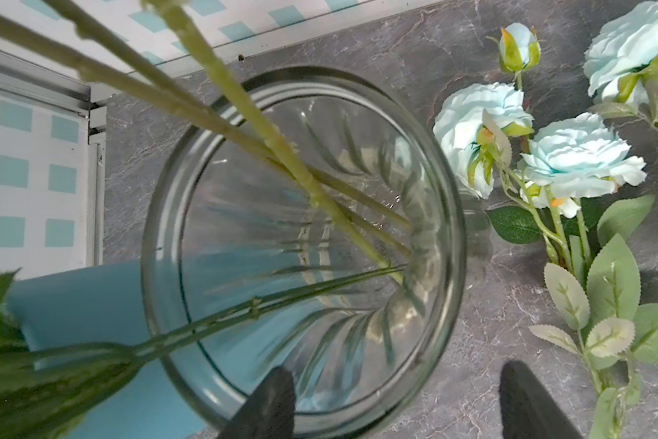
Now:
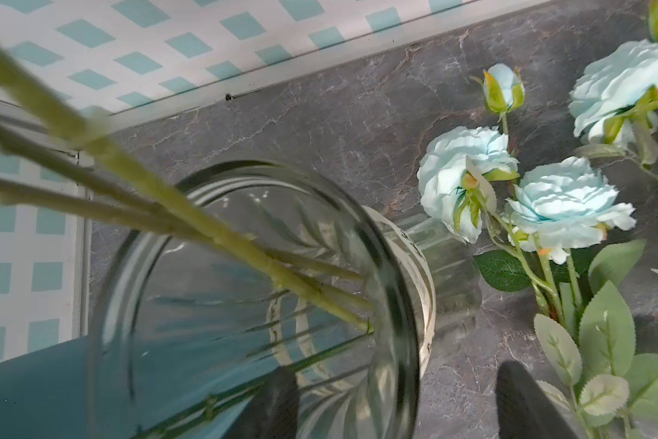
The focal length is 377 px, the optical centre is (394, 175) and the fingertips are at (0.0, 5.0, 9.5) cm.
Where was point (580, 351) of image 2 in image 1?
[588, 298]
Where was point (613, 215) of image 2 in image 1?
[624, 169]
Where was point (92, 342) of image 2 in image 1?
[148, 241]
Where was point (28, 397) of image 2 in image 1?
[75, 301]
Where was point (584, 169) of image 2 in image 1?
[598, 124]
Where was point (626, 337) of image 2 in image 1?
[631, 286]
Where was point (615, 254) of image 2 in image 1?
[623, 209]
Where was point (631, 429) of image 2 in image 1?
[633, 373]
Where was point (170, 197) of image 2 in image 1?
[233, 90]
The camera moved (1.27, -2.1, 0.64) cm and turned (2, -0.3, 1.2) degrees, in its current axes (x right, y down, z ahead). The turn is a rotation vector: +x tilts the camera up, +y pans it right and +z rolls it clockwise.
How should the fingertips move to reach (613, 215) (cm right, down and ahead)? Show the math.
In image 1: (624, 169)
Lens distortion: small, but non-square pixels can throw off triangulation
Depth by eye ≈ 22.8 cm
Right of the camera = (x - centre x) * depth / focal length = (613 - 394) * 22.8 / 377 = 13.2 cm
Down from the camera = (y - centre y) * depth / focal length = (215 - 175) * 22.8 / 377 = 2.4 cm
From the fingertips = (right, down, depth) - fingertips = (13.2, 2.4, 22.8) - (0.0, 5.0, 9.5) = (13.2, -2.6, 13.3) cm
Between the fingers? no
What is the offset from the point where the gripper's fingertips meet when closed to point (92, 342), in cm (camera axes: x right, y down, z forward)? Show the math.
In image 1: (148, 241)
Lens distortion: small
Without the rotation = (148, 241) rotated by (-2, 0.3, -1.2) degrees = (151, 260)
Parallax in y = 260 - 342 = -82 px
Pixels from centre = 260 - 175 = 85 px
Depth = (focal length * move down - pixels from centre * move ahead) / parallax = (377 * (-2.1) - 85 * 0.64) / (-82) = (-791.7 - 54.4) / (-82) = -846.1 / (-82) = 10.3 cm
Right of the camera ≈ -8.3 cm
Down from the camera ≈ 4.3 cm
From the fingertips = (right, down, depth) - fingertips = (-8.3, 4.3, 10.3) - (0.0, 5.0, 9.5) = (-8.3, -0.7, 0.8) cm
Between the fingers? no
